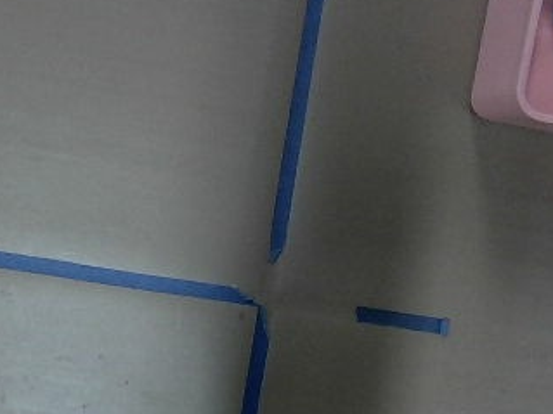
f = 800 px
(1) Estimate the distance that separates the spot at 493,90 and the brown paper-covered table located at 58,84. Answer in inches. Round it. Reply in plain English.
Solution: Measured point to point, the spot at 493,90 and the brown paper-covered table located at 58,84 are 10 inches apart.
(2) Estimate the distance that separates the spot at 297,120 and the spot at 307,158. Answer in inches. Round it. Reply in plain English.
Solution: Measured point to point, the spot at 297,120 and the spot at 307,158 are 1 inch apart.
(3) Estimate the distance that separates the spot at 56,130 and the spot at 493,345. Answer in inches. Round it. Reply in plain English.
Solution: Measured point to point, the spot at 56,130 and the spot at 493,345 are 12 inches apart.
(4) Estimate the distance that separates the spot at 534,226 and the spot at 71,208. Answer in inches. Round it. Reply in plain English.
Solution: Measured point to point, the spot at 534,226 and the spot at 71,208 are 11 inches apart.
